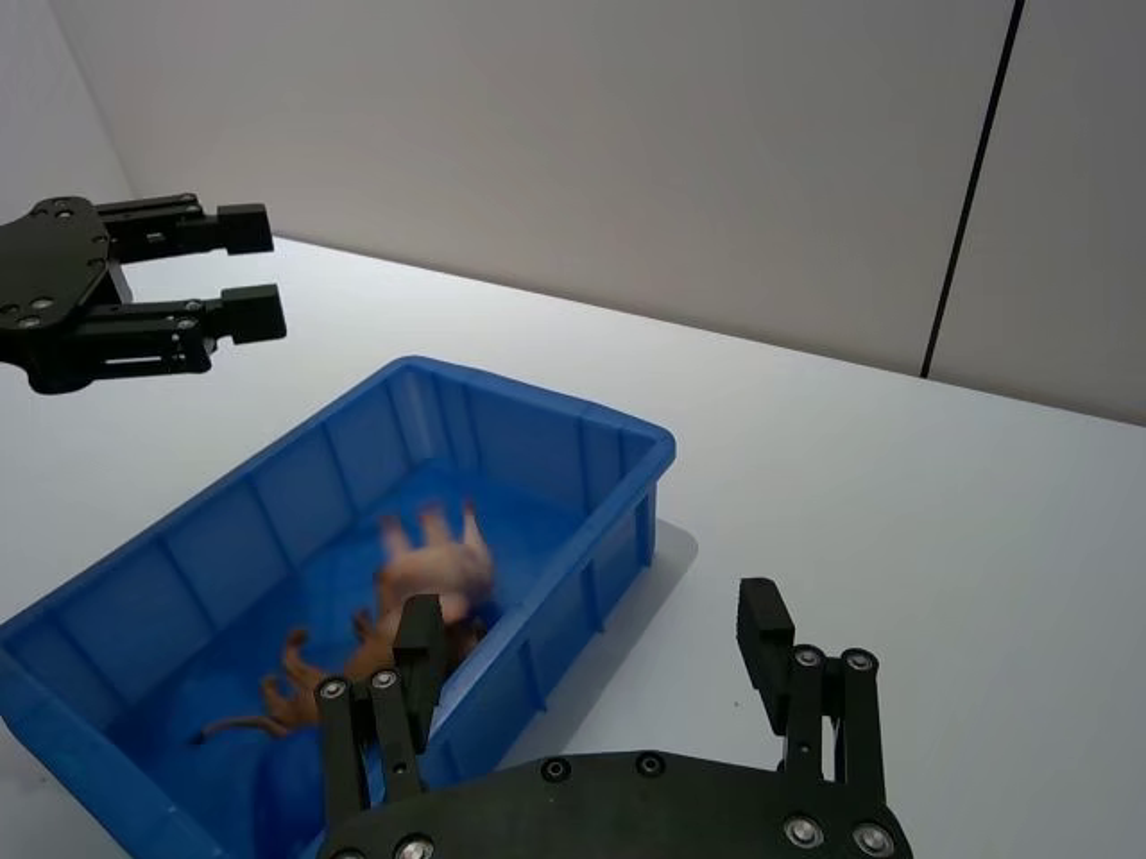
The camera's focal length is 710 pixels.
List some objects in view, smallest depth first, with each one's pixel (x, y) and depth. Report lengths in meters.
1. blue plastic bin: [108, 679]; 0.295 m
2. brown toy animal: [461, 573]; 0.314 m

